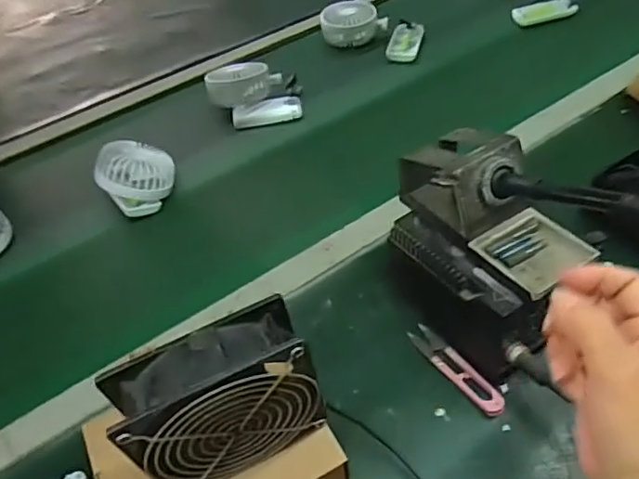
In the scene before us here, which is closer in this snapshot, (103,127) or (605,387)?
(605,387)

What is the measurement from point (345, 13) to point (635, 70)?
0.417 metres

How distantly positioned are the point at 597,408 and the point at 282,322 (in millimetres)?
186

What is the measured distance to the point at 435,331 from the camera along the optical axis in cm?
50.7

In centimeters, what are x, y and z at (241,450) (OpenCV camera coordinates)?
(-5.2, 14.0, 36.9)

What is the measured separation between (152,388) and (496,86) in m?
0.719

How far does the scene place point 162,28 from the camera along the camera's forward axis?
1011 millimetres

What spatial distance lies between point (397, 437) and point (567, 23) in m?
0.716

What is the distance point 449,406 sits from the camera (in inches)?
18.24

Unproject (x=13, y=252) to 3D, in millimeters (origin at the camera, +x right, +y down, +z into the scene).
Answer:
(-357, 16, 647)

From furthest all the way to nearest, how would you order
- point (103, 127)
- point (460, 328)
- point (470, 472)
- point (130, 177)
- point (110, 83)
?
1. point (110, 83)
2. point (103, 127)
3. point (130, 177)
4. point (460, 328)
5. point (470, 472)

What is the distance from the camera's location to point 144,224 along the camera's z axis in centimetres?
65.9

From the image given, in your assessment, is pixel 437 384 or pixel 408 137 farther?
pixel 408 137

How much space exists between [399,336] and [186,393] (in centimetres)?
25.0

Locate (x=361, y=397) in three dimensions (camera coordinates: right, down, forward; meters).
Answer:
(0.036, 0.136, 0.477)

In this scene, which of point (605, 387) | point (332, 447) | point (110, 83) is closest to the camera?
point (605, 387)

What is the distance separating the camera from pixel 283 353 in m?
0.324

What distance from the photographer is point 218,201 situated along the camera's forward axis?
0.692m

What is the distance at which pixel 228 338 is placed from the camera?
33.3cm

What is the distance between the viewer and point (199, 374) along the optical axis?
0.315 m

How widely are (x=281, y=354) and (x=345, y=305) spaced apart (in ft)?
0.732

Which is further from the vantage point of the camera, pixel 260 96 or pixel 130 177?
pixel 260 96

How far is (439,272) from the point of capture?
467 mm
